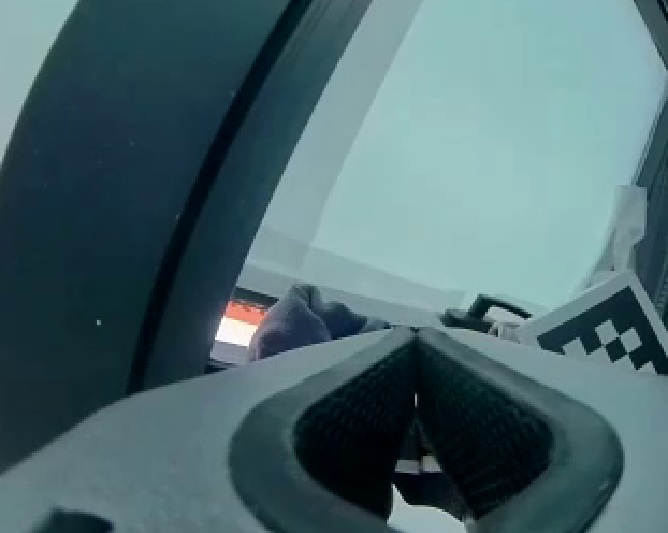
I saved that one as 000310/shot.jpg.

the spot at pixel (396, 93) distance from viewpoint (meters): 0.34
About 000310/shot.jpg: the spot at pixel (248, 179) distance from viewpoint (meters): 0.16
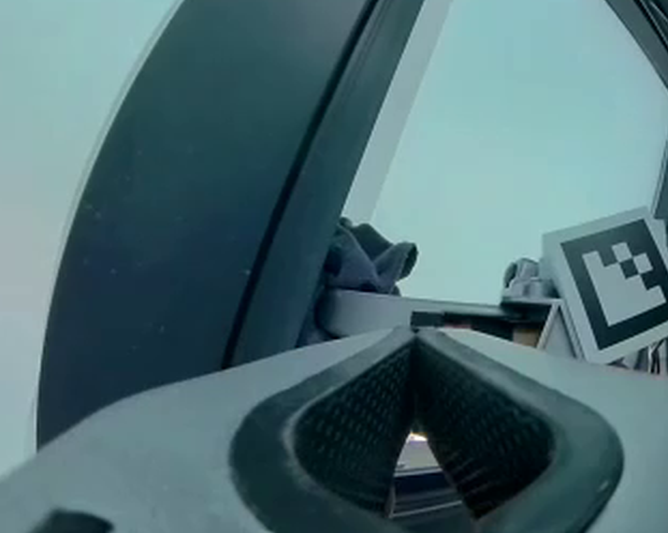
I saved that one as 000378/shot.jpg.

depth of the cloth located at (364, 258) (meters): 0.20
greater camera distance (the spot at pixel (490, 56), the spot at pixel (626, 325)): spot at pixel (490, 56)
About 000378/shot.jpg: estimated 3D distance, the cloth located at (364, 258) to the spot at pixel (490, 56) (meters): 0.36
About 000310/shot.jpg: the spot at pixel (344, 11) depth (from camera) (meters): 0.14
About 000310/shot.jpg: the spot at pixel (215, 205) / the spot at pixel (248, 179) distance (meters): 0.02
